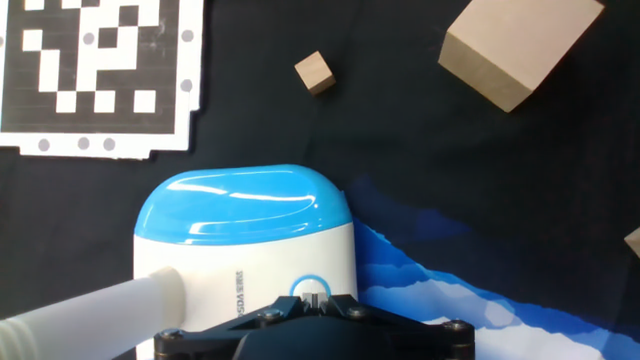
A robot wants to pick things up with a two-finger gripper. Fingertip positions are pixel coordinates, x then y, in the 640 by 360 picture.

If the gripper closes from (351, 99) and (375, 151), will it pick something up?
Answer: No

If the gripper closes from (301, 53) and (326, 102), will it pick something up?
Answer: Yes

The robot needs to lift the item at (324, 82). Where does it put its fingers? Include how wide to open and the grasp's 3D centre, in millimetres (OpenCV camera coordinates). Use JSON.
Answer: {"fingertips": [[292, 91], [341, 60]], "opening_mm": 42, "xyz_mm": [-5, -72, 327]}

